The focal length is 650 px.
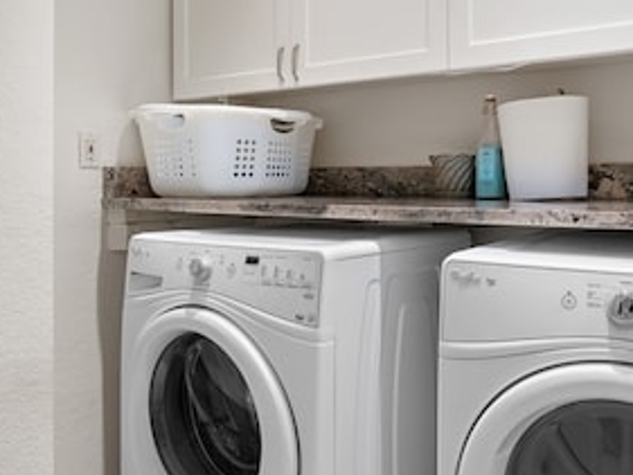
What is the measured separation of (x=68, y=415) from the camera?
220 cm

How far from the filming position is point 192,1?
2.32 metres

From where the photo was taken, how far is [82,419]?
223 centimetres

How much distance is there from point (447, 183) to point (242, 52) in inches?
33.1

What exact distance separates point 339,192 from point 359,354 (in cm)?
99

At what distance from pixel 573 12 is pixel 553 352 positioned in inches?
34.9

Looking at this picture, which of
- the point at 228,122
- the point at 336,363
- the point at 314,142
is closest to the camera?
the point at 336,363

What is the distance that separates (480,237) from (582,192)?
0.39 meters

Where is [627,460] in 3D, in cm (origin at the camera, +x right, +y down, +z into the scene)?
(57, 40, 115)

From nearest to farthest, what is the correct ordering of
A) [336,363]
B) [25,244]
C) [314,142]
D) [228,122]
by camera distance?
1. [336,363]
2. [25,244]
3. [228,122]
4. [314,142]

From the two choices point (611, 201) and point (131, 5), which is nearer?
point (611, 201)

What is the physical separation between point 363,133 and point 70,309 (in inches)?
43.2

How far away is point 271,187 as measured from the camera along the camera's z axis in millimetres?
2115

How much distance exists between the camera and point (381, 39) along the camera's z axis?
1.87 m

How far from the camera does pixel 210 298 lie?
1.53 metres

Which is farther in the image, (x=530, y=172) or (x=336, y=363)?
(x=530, y=172)

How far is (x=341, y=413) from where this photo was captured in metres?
1.40

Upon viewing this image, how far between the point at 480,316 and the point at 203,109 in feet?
3.70

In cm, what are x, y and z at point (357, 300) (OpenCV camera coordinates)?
(10, 13, 141)

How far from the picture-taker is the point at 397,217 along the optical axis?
61.3 inches

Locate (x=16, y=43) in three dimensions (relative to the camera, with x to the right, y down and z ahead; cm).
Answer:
(-68, -45, 157)

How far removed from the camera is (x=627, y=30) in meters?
1.42
